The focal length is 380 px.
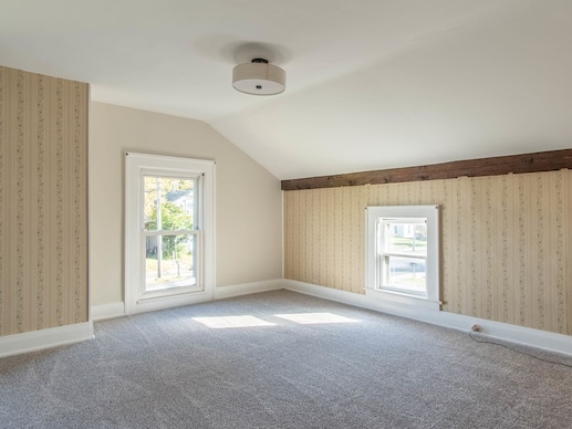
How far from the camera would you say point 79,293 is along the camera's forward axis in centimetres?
374

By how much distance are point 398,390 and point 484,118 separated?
2.36 metres

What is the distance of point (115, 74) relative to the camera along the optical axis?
3.53 metres

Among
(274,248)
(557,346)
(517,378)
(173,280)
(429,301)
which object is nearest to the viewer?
(517,378)

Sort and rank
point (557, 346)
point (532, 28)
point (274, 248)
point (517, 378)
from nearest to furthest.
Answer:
point (532, 28) → point (517, 378) → point (557, 346) → point (274, 248)

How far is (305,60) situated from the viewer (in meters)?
3.10

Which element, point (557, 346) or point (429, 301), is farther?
point (429, 301)

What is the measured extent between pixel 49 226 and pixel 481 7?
3.87 meters

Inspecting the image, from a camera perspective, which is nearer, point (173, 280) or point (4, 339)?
point (4, 339)

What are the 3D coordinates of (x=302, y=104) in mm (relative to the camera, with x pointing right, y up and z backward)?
(180, 1180, -4063)

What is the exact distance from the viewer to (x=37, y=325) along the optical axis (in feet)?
11.5

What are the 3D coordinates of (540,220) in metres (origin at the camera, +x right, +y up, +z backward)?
(2.35, -0.06, -3.46)

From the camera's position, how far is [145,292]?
15.9 feet

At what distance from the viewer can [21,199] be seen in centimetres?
344

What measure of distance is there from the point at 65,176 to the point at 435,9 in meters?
3.43

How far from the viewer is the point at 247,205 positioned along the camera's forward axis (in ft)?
19.2

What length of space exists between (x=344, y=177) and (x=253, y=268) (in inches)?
78.3

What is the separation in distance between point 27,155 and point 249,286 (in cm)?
337

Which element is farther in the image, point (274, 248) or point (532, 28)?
point (274, 248)

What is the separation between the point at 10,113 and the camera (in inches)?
134

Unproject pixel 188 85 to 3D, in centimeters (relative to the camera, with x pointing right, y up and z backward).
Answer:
(-97, 129, -380)

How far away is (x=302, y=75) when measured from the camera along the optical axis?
3448 mm

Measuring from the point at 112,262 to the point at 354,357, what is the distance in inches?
119
